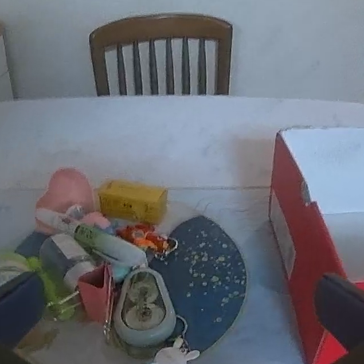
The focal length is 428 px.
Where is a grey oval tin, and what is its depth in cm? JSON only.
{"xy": [144, 304], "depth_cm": 36.0}
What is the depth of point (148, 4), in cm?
130.8
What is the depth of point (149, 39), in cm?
132.3
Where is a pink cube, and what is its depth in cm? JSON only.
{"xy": [95, 290], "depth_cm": 33.6}
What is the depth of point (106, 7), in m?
1.31
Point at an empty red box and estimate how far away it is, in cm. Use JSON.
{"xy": [313, 244], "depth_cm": 31.5}
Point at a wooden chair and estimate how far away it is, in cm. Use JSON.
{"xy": [160, 55], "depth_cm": 139.8}
